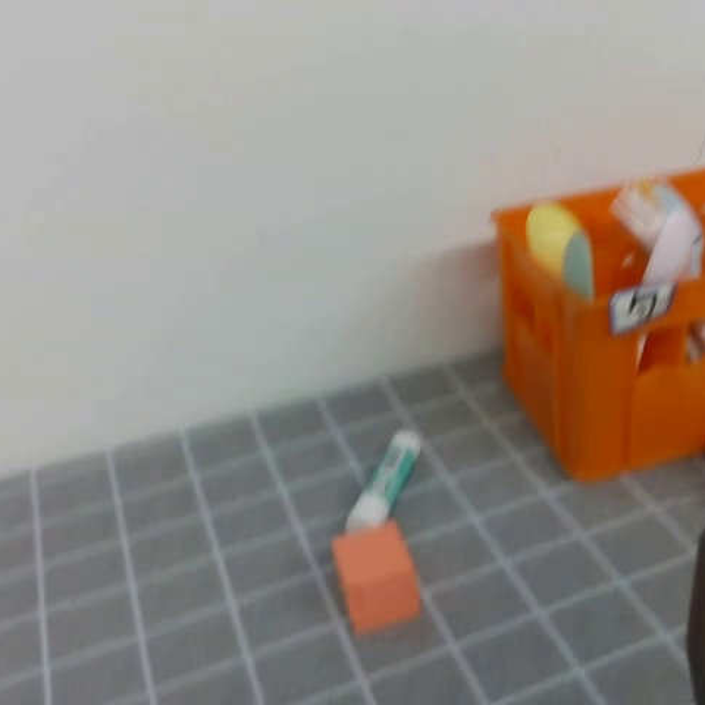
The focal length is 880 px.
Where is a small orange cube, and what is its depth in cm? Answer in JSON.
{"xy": [372, 558], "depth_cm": 46.6}
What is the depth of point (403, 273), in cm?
64.1
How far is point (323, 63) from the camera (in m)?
0.55
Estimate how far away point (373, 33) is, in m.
0.55
